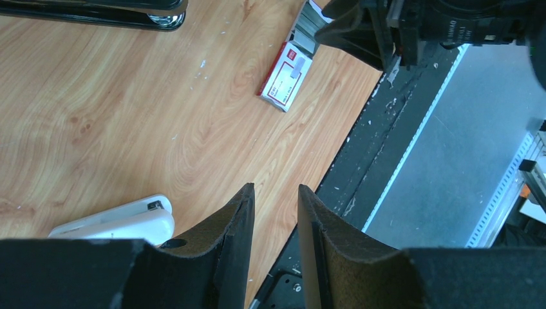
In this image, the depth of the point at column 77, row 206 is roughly 258 mm.
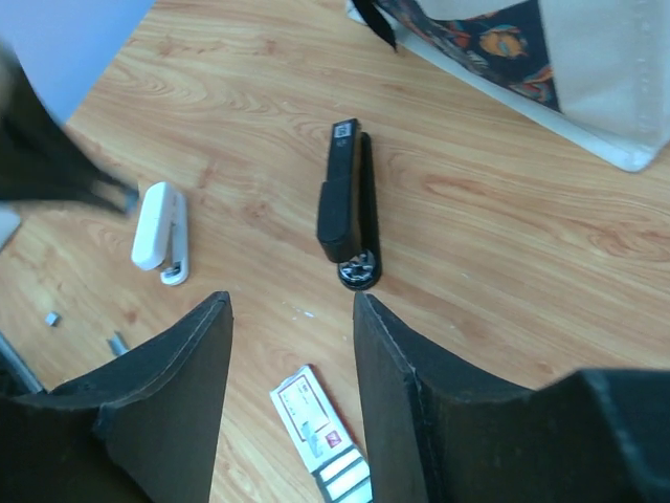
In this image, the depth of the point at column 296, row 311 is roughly 385 mm.
